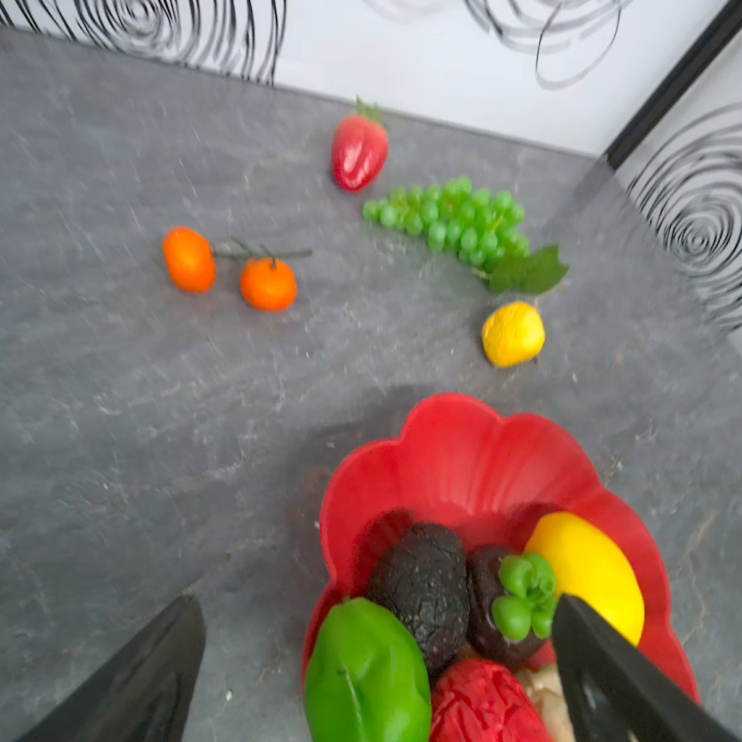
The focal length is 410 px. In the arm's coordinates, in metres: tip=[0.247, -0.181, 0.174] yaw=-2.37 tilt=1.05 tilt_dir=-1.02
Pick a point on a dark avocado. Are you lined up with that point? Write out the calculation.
Dark avocado: at (418, 575)
Where the gripper would land, going straight down: (267, 634)
Error right in the image ≈ 0.067 m
Error up in the image ≈ 0.024 m
Image right, in the arm's axes = (cos(yaw), sin(yaw)) = (cos(-2.37), sin(-2.37)) = (-0.717, -0.697)
Image up, in the arm's axes = (-sin(yaw), cos(yaw)) = (0.697, -0.717)
Move = error right × image right + error up × image up = 0.067 × (-0.717, -0.697) + 0.024 × (0.697, -0.717) = (-0.031, -0.064) m
Goal = tip + move = (0.247, -0.181) + (-0.031, -0.064) = (0.216, -0.245) m
Length of the move = √((-0.031)² + (-0.064)²) = 0.071 m
Lined up (within 0.02 m)? 0.071 ≥ 0.02, so no
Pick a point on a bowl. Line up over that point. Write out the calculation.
Bowl: at (477, 470)
Where the gripper would land, going straight down: (267, 634)
Error right in the image ≈ 0.138 m
Error up in the image ≈ 0.099 m
Image right, in the arm's axes = (cos(yaw), sin(yaw)) = (cos(-2.37), sin(-2.37)) = (-0.717, -0.697)
Image up, in the arm's axes = (-sin(yaw), cos(yaw)) = (0.697, -0.717)
Move = error right × image right + error up × image up = 0.138 × (-0.717, -0.697) + 0.099 × (0.697, -0.717) = (-0.030, -0.167) m
Goal = tip + move = (0.247, -0.181) + (-0.030, -0.167) = (0.217, -0.348) m
Length of the move = √((-0.030)² + (-0.167)²) = 0.170 m
Lined up before the move (within 0.02 m)? 0.170 ≥ 0.02, so no
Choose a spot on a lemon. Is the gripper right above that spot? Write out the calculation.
Lemon: at (514, 328)
Where the gripper would land, going straight down: (267, 634)
Error right in the image ≈ 0.179 m
Error up in the image ≈ 0.217 m
Image right, in the arm's axes = (cos(yaw), sin(yaw)) = (cos(-2.37), sin(-2.37)) = (-0.717, -0.697)
Image up, in the arm's axes = (-sin(yaw), cos(yaw)) = (0.697, -0.717)
Move = error right × image right + error up × image up = 0.179 × (-0.717, -0.697) + 0.217 × (0.697, -0.717) = (0.023, -0.280) m
Goal = tip + move = (0.247, -0.181) + (0.023, -0.280) = (0.270, -0.461) m
Length of the move = √(0.023² + (-0.280)²) = 0.281 m
Lined up (within 0.02 m)? 0.281 ≥ 0.02, so no
